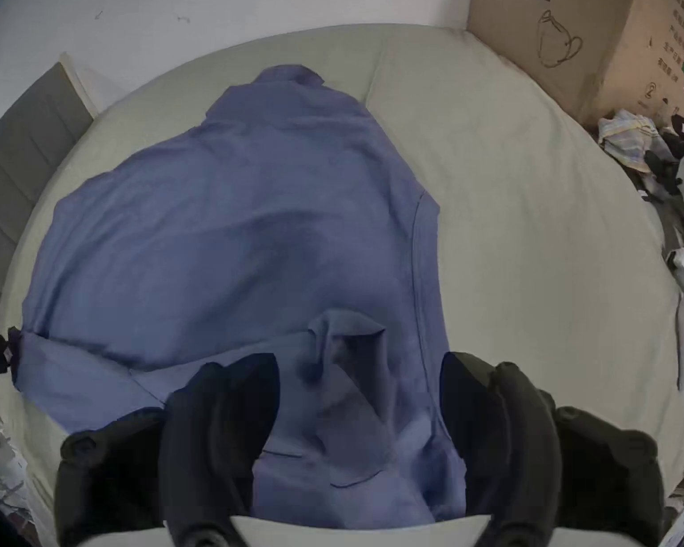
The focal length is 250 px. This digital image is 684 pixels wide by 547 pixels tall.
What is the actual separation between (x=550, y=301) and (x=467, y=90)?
0.320 m

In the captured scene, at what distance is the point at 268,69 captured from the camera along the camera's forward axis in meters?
0.264

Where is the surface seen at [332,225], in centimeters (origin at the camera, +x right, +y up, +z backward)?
(-0.8, 3.8, -20.0)

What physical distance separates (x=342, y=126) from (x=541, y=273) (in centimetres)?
22.8

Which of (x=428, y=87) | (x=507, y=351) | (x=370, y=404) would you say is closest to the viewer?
(x=507, y=351)

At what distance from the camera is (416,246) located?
0.178 meters

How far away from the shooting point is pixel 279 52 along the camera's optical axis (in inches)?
16.20

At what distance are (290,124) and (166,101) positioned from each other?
43.8 cm

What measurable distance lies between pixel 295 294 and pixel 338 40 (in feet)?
1.956

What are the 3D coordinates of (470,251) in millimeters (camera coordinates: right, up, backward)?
(98, 16, -176)

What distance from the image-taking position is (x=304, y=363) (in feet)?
0.596

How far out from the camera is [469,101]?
26.2 centimetres

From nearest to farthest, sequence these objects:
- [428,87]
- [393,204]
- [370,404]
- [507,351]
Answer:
1. [507,351]
2. [370,404]
3. [393,204]
4. [428,87]

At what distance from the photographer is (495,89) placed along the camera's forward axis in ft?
0.916

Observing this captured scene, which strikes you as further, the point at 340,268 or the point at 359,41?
the point at 359,41

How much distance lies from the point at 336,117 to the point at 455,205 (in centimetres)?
15.1

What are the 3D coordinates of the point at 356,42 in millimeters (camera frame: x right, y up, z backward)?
(22, 506, -397)

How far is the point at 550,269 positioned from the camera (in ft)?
0.529

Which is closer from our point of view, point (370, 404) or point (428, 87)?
point (370, 404)

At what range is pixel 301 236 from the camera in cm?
22.7

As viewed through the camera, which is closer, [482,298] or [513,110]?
[482,298]

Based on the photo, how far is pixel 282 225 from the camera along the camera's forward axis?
235 millimetres

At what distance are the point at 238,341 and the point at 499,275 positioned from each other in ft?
0.702
